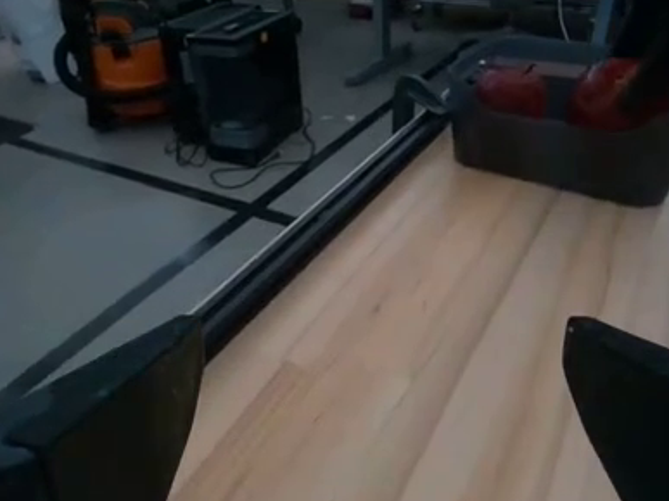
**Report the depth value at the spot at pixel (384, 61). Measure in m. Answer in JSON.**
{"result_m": 3.206}

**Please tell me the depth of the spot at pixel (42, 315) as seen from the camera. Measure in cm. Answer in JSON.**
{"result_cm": 163.5}

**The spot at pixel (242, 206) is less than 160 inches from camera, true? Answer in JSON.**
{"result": true}

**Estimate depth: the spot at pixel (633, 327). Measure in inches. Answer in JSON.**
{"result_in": 12.7}

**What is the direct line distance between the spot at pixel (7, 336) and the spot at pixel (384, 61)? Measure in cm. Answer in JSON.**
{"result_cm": 242.4}

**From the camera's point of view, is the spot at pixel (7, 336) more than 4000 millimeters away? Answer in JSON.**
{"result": false}

